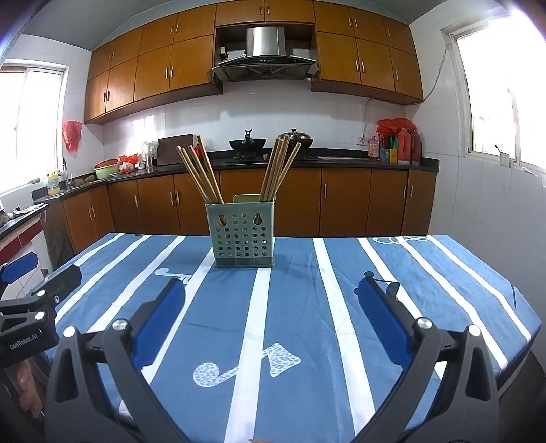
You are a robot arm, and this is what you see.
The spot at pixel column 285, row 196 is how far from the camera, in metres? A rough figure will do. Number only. 1.57
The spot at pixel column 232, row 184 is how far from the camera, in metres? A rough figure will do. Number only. 1.53
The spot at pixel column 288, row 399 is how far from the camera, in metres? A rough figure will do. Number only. 0.17
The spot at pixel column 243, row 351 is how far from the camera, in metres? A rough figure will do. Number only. 0.24
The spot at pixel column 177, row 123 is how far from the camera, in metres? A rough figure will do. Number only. 1.87
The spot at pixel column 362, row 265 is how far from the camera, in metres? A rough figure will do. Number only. 0.43
